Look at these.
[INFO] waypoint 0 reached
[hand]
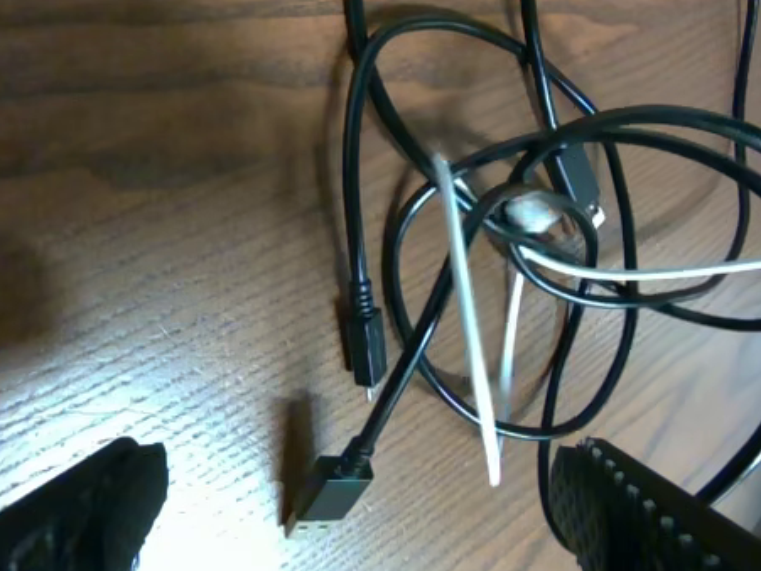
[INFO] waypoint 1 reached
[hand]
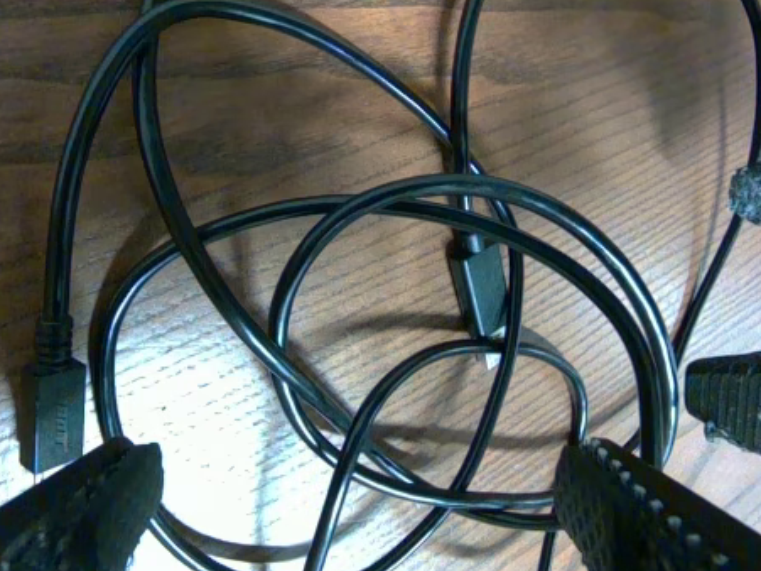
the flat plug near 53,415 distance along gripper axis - 0.015m
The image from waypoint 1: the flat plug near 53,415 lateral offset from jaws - 0.061m to the left
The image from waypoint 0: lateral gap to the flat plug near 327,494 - 0.009m to the left
